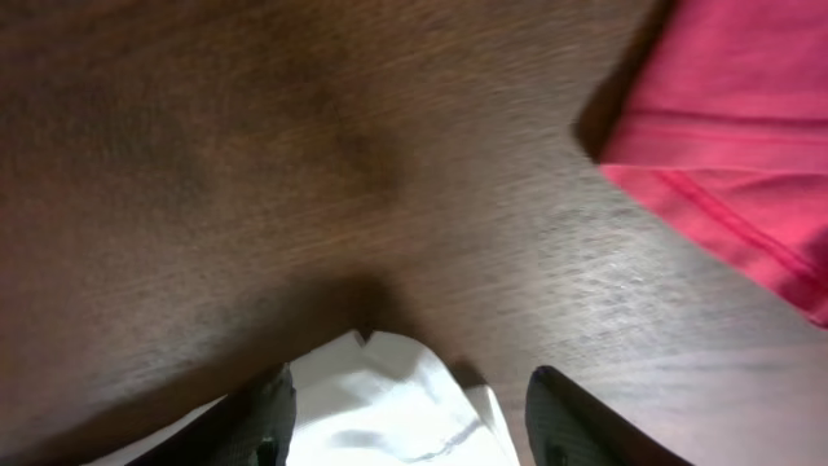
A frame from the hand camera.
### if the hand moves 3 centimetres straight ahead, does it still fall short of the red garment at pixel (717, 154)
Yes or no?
yes

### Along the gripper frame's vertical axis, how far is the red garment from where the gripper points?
4.1 centimetres up

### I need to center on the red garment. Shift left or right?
right

